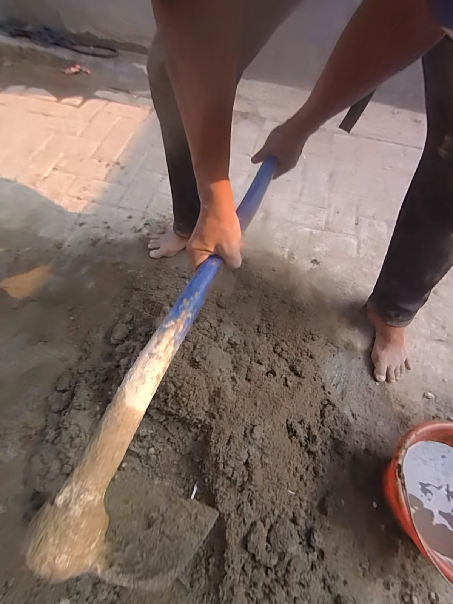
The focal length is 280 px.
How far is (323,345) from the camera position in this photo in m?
0.76

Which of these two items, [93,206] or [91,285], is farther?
[93,206]

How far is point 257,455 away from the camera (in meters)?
0.53

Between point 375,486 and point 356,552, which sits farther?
point 375,486

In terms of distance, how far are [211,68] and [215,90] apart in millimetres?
23

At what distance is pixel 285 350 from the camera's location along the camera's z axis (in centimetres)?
72.7

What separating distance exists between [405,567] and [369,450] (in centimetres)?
19.2

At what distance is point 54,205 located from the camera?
0.98 metres

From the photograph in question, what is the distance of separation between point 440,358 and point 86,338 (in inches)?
37.40

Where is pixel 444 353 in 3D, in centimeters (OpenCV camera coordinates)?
(58.5, 13.8, 74.8)

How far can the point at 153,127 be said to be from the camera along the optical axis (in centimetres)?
115.4

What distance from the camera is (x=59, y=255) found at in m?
0.89

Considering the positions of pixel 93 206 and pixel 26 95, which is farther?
pixel 26 95

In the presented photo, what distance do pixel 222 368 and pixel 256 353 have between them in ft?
0.38

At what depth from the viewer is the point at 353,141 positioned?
115.5 centimetres

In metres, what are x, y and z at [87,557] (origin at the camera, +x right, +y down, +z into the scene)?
(-0.114, 0.208, 0.228)

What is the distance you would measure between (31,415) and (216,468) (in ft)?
1.54

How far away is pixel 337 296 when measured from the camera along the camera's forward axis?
833 millimetres

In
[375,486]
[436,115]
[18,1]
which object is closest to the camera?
[436,115]

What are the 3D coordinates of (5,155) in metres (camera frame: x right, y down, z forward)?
(-0.843, -0.559, 1.066)

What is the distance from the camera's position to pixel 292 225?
3.174ft

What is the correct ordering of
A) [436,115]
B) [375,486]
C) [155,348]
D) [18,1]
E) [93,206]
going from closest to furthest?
[155,348] → [436,115] → [375,486] → [93,206] → [18,1]

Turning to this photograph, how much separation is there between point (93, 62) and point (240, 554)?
1.86 metres
